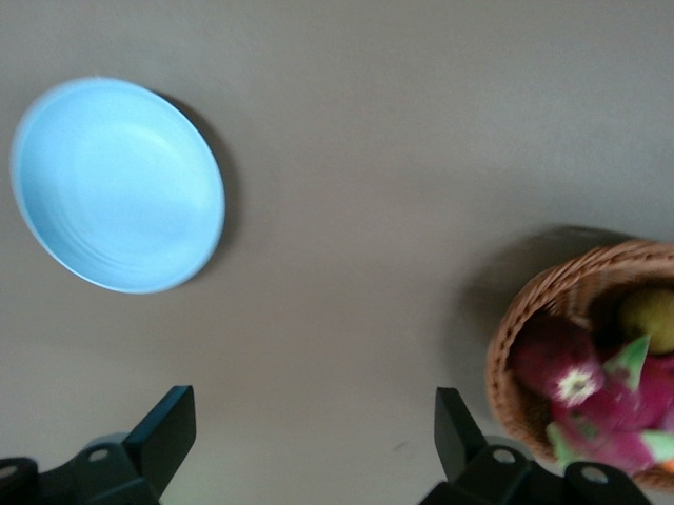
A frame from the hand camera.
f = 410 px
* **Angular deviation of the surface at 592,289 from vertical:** 82°
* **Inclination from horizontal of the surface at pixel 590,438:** 46°
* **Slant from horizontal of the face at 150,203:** 4°
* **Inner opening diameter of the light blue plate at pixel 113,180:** 19 centimetres
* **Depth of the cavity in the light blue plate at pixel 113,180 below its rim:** 2 centimetres
